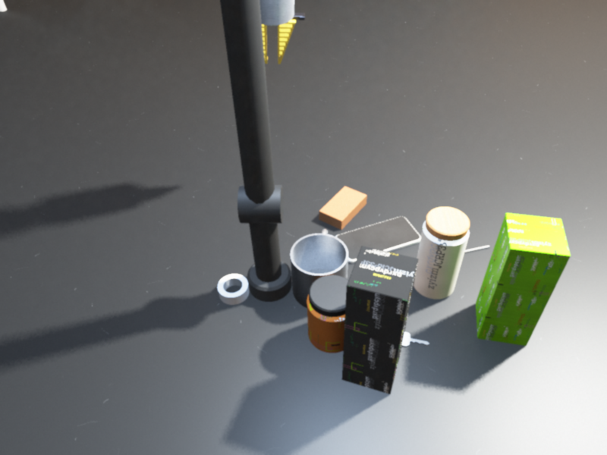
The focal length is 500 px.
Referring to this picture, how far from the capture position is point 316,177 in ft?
3.44

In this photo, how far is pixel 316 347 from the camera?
2.413 ft

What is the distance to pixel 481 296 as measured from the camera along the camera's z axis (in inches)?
29.79

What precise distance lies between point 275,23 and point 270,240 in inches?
13.44

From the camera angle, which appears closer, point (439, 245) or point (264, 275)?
point (439, 245)

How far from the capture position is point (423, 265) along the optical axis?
0.77 m

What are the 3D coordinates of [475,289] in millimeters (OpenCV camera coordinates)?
(282, 102, 817)

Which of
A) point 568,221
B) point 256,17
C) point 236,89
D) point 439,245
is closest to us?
point 256,17

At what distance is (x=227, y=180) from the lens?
1.05 metres

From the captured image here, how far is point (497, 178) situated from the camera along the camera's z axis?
40.49 inches

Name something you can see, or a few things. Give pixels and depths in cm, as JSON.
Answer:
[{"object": "box", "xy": [343, 208], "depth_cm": 93.8}, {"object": "jar", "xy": [441, 252], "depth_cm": 72.5}, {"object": "mug", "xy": [316, 261], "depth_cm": 84.2}]

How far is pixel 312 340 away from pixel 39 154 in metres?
0.81

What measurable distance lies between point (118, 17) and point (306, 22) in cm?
66.7

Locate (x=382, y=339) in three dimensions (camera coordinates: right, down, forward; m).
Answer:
(0.096, 0.137, 0.608)

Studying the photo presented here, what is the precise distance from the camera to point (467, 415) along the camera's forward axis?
662 mm

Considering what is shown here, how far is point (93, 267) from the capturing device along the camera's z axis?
0.88 m

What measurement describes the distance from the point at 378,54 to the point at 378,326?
3.589ft

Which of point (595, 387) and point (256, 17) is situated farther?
point (595, 387)
